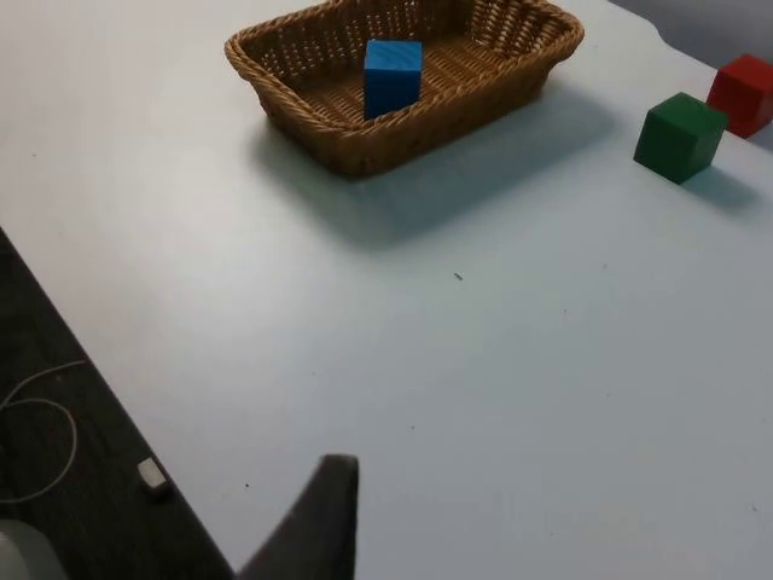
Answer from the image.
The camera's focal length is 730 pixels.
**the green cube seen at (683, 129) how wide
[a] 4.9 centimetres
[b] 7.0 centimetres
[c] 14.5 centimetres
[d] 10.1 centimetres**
b

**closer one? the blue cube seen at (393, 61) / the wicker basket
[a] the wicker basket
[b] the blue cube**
b

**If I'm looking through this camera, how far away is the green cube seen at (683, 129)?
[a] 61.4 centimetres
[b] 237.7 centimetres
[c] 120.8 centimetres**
a

